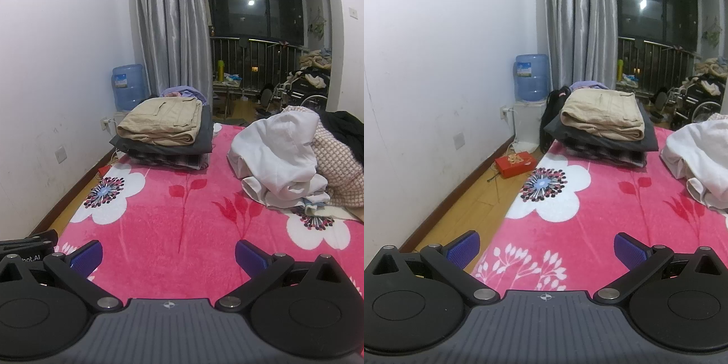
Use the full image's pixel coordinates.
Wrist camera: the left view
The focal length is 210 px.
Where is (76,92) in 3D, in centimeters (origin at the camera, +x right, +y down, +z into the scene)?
(-68.7, -60.2, 116.7)

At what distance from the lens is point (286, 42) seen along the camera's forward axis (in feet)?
7.62

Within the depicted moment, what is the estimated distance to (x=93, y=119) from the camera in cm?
138.6

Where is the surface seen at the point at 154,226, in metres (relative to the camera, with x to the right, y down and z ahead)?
(-0.058, 0.094, 0.437)

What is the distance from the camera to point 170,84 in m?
1.60

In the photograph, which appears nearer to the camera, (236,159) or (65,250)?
(65,250)

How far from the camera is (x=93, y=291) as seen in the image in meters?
0.06

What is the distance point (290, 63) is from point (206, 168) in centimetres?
307.2

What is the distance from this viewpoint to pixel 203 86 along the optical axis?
1560 millimetres

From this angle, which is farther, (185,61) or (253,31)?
(253,31)

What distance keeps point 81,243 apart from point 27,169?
31.80 inches

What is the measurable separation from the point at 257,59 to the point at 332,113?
2.87 metres

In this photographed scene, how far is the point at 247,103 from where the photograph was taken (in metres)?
2.77

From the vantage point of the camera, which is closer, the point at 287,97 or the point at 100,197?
the point at 100,197

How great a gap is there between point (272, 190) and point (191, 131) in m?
0.26

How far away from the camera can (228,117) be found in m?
2.32

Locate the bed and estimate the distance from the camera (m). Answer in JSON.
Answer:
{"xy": [171, 224], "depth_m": 0.440}

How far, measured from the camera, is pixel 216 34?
2.66 metres
